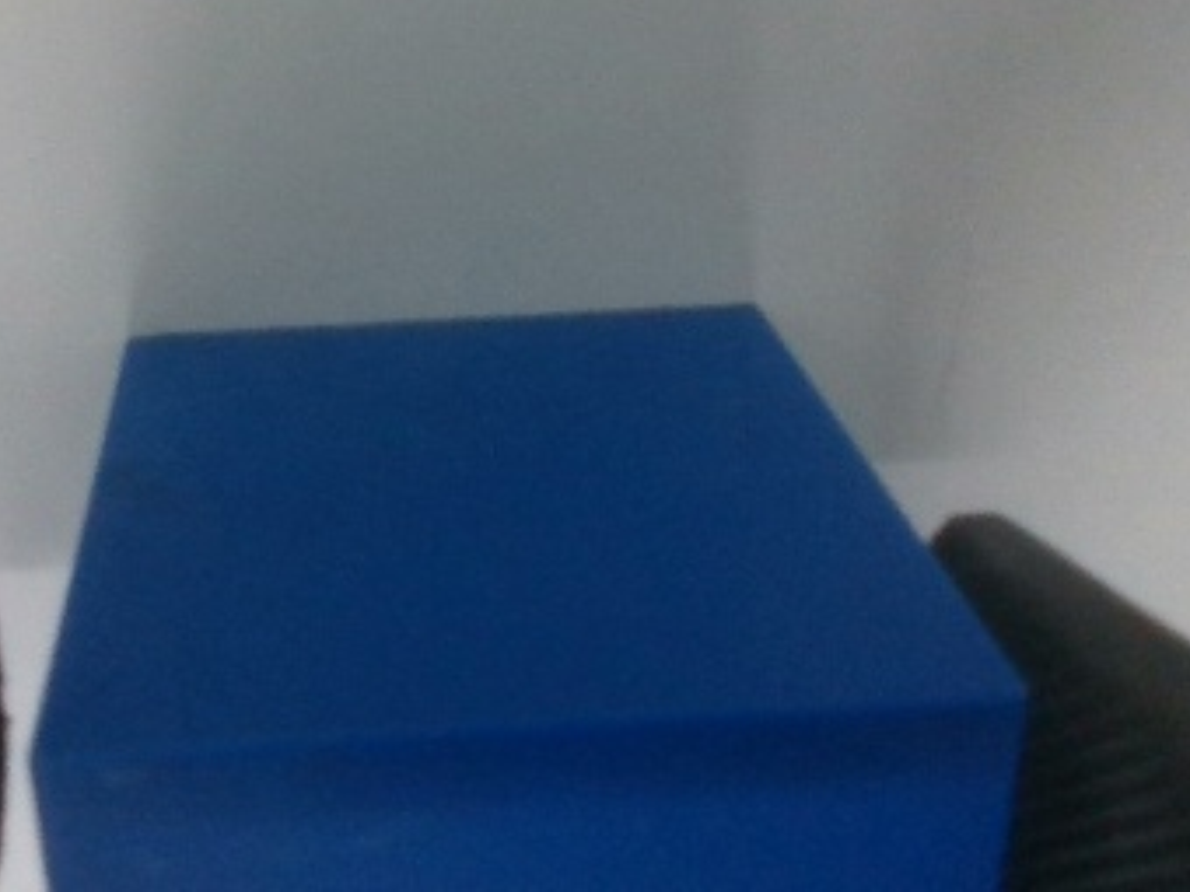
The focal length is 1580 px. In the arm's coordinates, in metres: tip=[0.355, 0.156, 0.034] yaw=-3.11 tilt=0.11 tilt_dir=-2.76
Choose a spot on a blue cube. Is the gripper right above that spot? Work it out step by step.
Blue cube: at (526, 631)
Where the gripper would land: (429, 492)
Offset right in the picture ≈ 0.001 m
Offset up in the picture ≈ 0.016 m (as if seen from straight overhead; perspective puts the point's pixel below the landing spot)
Picture right, in the arm's axes = (cos(yaw), sin(yaw)) = (cos(-3.11), sin(-3.11)) = (-1.000, -0.032)
Picture up, in the arm's axes = (-sin(yaw), cos(yaw)) = (0.032, -1.000)
Move = offset right × picture right + offset up × picture up = 0.001 × (-1.000, -0.032) + 0.016 × (0.032, -1.000) = (0.000, -0.016) m
Goal = tip + move = (0.355, 0.156) + (0.000, -0.016) = (0.355, 0.140) m
Distance to move = √(0.000² + (-0.016)²) = 0.016 m
Lined up (within 0.02 m)? 0.016 < 0.02, so yes
